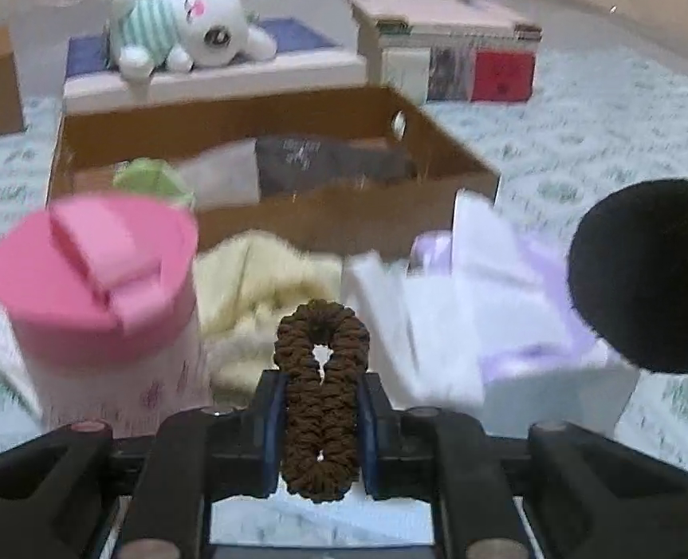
Query: How far away does the spot at (x=395, y=461) sit from the point where this was shot?
Options: 2.7 inches | 1.9 inches | 3.9 inches | 1.3 inches
Result: 3.9 inches
Query: For this image, determine the depth of the brown hair scrunchie at (x=321, y=398).
Options: 3.0 inches | 5.4 inches
Result: 5.4 inches
Query: What's farther from the viewpoint: the spot at (x=335, y=244) or the yellow towel at (x=260, y=286)?
Options: the spot at (x=335, y=244) | the yellow towel at (x=260, y=286)
Result: the spot at (x=335, y=244)
Query: The tissue box at (x=538, y=366): more than 4.5 inches from the lens or not?
Options: No | Yes
Result: Yes
Query: how much farther is the spot at (x=635, y=102) compared to the spot at (x=380, y=525)
Options: 57.0 inches | 35.5 inches | 91.6 inches | 22.1 inches
Result: 22.1 inches
Query: How far into the scene is the spot at (x=341, y=179), counting from the camera?
Options: 19.6 inches | 185.6 inches | 41.4 inches | 87.7 inches
Result: 19.6 inches
